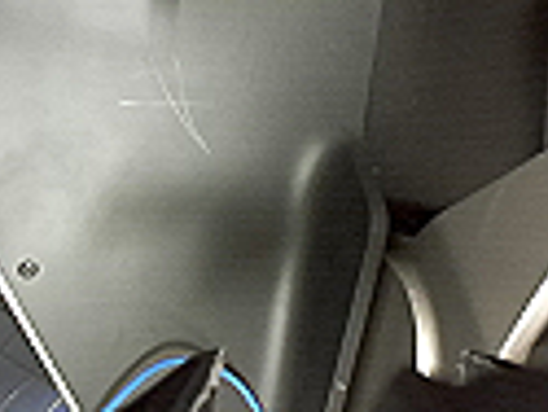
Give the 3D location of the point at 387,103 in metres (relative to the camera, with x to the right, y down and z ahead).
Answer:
(0.084, -0.076, 0.289)

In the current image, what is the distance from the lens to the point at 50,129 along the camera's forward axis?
0.204 m

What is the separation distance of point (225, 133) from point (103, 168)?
70 millimetres

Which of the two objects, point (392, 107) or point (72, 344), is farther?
point (392, 107)

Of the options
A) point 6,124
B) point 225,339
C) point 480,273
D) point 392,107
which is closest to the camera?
point 480,273

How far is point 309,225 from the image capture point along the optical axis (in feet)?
0.784

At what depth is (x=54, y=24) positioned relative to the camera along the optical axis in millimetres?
202

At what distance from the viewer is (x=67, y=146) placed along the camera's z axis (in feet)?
0.677

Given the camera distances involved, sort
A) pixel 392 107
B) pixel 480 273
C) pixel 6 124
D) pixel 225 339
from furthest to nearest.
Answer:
pixel 392 107 → pixel 225 339 → pixel 6 124 → pixel 480 273

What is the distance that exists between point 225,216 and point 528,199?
0.495 feet

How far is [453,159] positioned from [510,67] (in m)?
0.096

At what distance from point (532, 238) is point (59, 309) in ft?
0.745

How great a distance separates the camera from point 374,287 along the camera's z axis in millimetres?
221

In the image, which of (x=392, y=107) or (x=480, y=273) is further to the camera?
(x=392, y=107)

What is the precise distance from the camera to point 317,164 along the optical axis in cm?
24.1

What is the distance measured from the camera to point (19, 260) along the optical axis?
0.664 feet

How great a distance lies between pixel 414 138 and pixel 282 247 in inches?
5.37

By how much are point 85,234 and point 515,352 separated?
0.208 metres

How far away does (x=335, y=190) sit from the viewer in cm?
23.3

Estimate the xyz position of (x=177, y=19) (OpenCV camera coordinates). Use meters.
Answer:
(-0.053, -0.103, 0.218)

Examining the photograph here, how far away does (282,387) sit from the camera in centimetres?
24.2

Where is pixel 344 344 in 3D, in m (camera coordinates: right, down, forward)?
(0.039, 0.077, 0.217)

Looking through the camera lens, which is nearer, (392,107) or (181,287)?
(181,287)
